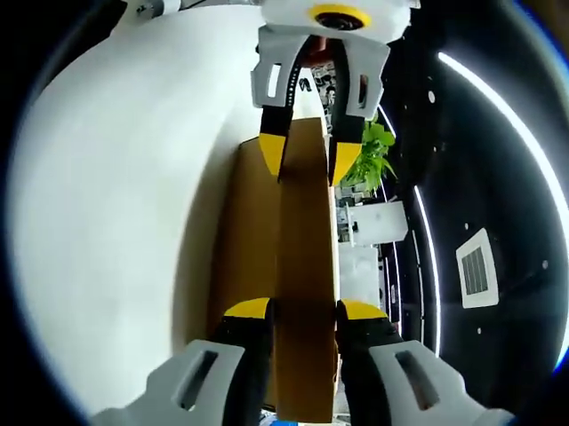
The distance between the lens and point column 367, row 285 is 1.1m.
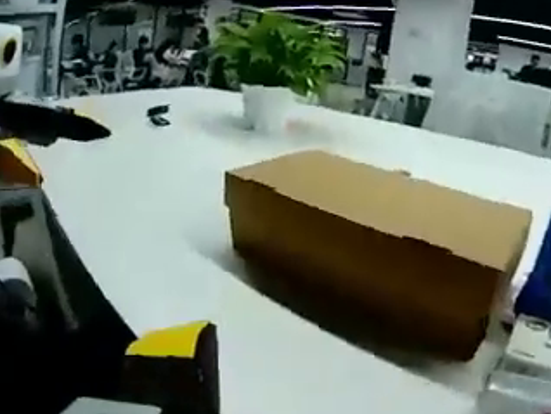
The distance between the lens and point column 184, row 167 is 0.7m.
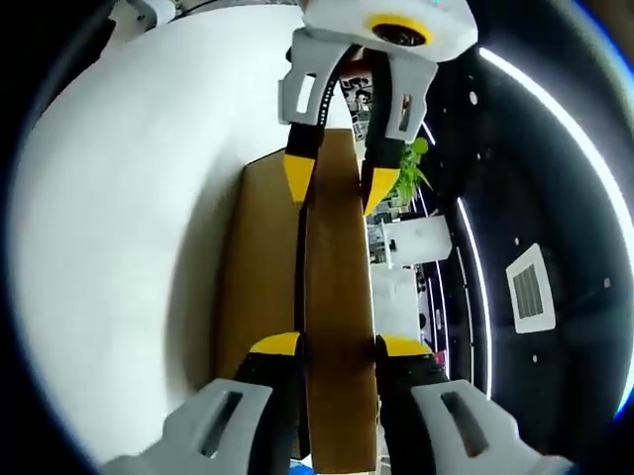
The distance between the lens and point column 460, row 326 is 4.3m.
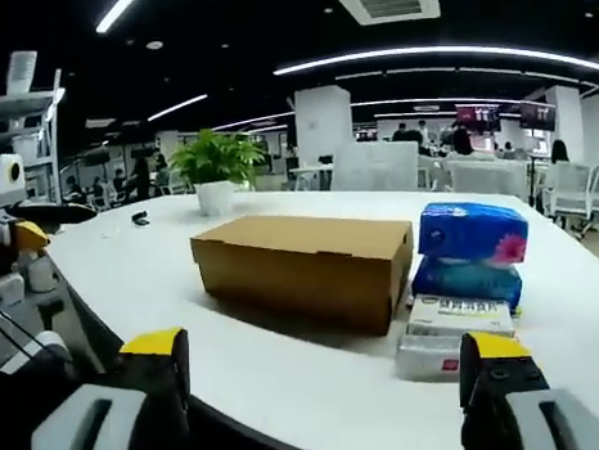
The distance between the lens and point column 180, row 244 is 0.7m.
